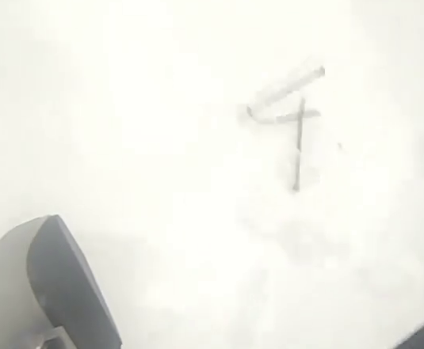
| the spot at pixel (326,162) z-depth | 37.7 cm |
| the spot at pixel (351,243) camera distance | 35.7 cm |
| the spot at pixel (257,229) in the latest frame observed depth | 32.5 cm |
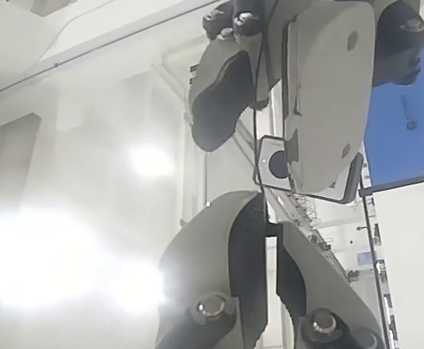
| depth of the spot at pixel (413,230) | 288.8 cm |
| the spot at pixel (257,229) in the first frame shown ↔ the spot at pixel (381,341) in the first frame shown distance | 17.0 cm |
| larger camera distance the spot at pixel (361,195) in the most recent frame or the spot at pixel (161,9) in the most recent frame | the spot at pixel (161,9) in the most recent frame |
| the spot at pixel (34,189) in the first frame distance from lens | 27.6 cm |
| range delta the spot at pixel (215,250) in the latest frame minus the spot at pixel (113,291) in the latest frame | -446.2 cm |
